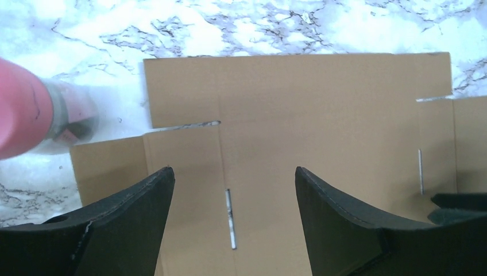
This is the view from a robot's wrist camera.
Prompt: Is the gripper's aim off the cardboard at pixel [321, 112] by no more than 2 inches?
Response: nope

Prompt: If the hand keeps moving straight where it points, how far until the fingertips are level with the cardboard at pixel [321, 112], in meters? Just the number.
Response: 0.111

